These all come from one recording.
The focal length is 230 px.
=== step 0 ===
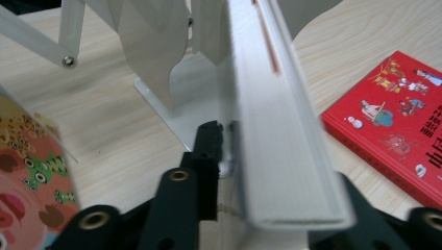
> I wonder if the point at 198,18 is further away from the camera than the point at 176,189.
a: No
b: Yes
b: Yes
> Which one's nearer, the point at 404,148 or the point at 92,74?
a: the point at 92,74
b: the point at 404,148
b: the point at 404,148
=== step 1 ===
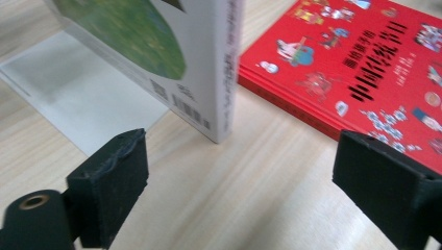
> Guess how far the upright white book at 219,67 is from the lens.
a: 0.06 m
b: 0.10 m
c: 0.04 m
b: 0.10 m
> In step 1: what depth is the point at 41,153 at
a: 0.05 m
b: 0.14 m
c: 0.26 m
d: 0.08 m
b: 0.14 m
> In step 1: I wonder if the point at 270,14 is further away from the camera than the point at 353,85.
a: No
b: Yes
b: Yes
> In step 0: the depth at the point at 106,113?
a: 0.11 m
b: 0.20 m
b: 0.20 m
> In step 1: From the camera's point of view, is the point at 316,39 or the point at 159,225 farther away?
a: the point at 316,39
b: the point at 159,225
a: the point at 316,39
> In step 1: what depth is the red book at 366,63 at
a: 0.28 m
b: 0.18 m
b: 0.18 m
